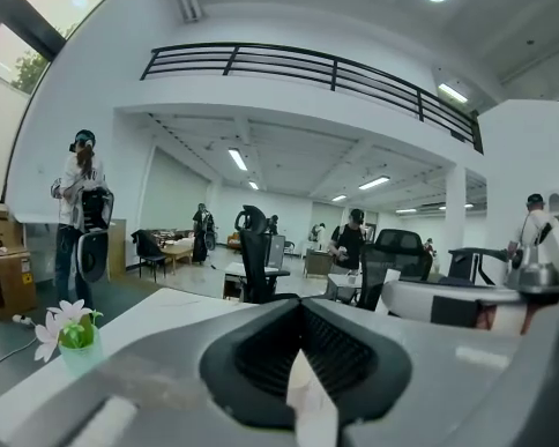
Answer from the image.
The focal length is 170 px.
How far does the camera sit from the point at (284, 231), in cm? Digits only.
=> 512.2
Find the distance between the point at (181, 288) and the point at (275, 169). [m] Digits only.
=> 3.272
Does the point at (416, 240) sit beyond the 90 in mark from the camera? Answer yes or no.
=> No
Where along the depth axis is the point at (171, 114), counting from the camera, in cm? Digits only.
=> 237.6
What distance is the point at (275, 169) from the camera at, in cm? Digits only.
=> 424.0
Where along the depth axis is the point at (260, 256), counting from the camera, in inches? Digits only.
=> 33.8
